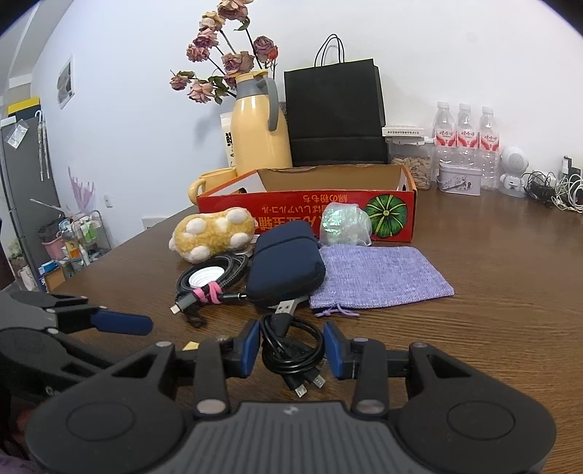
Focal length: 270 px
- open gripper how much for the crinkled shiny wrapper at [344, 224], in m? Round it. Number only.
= 0.06
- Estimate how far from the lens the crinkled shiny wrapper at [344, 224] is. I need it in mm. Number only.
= 299
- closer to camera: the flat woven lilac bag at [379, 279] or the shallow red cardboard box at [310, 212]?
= flat woven lilac bag
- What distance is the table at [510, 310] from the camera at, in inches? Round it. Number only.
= 8
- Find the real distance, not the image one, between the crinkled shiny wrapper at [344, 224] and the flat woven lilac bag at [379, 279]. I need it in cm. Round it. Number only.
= 8
